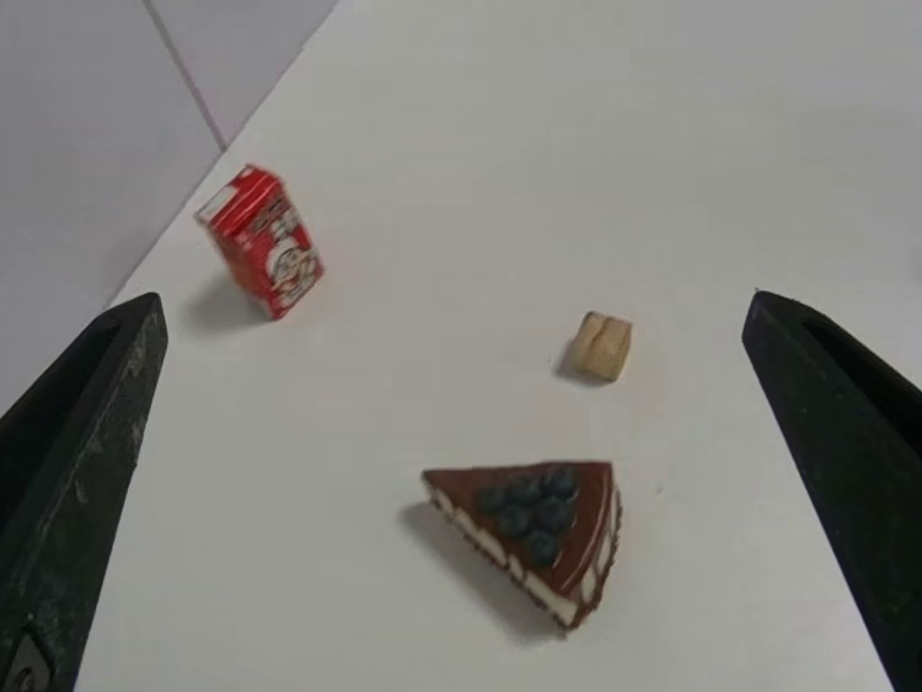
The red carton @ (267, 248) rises 9.5 cm from the table.
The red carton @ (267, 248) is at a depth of 46.7 cm.
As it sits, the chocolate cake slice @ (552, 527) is 4.8 cm tall.
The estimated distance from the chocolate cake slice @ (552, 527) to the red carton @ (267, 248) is 23.0 cm.
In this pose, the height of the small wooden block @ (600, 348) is 2.6 cm.
